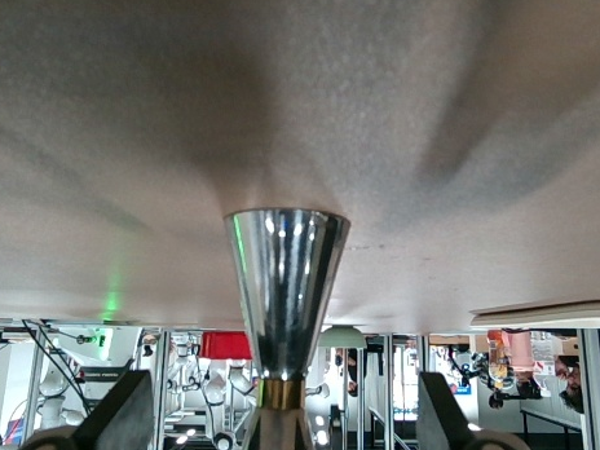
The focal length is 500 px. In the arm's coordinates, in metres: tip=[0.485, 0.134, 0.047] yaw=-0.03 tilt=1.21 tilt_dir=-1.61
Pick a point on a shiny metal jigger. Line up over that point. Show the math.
Shiny metal jigger: at (281, 289)
Where the gripper would land: (286, 234)
Offset right in the image ≈ 0.000 m
Offset up in the image ≈ 0.027 m (measured in the arm's xy plane; from this camera angle, the point appears below the landing spot)
Image right, in the arm's axes = (cos(yaw), sin(yaw)) = (cos(-0.03), sin(-0.03)) = (1.000, -0.030)
Image up, in the arm's axes = (-sin(yaw), cos(yaw)) = (0.030, 1.000)
Move = offset right · image right + offset up · image up = 0.000 · (1.000, -0.030) + 0.027 · (0.030, 1.000) = (0.001, 0.027) m
Goal = tip + move = (0.485, 0.134) + (0.001, 0.027) = (0.486, 0.161) m
Length of the move = √(0.001² + 0.027²) = 0.027 m
Already lined up (within 0.02 m)? 0.027 ≥ 0.02, so no
